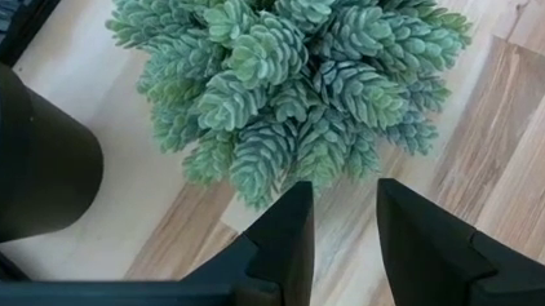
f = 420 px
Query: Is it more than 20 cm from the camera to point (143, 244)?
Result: yes
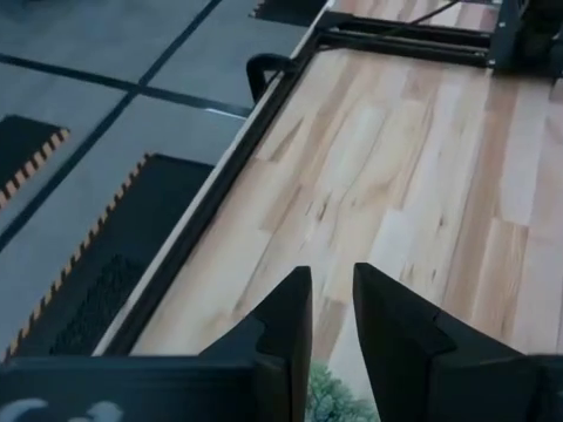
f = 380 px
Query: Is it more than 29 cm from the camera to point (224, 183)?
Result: yes
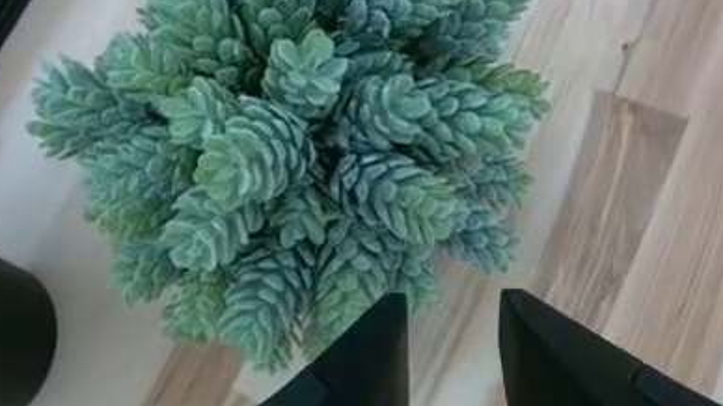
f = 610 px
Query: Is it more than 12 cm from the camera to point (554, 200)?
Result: yes
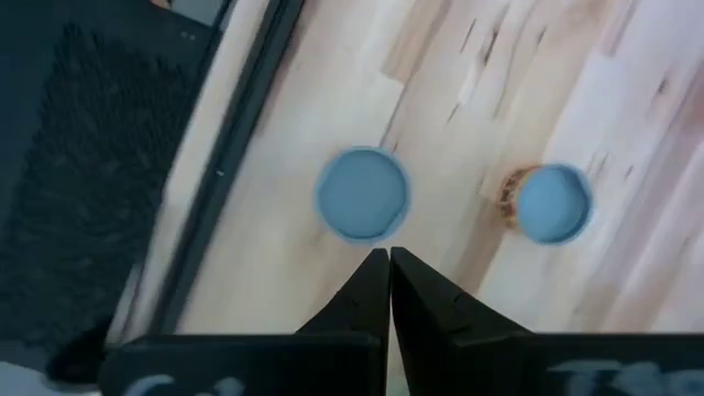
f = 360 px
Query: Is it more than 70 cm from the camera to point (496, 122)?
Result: no
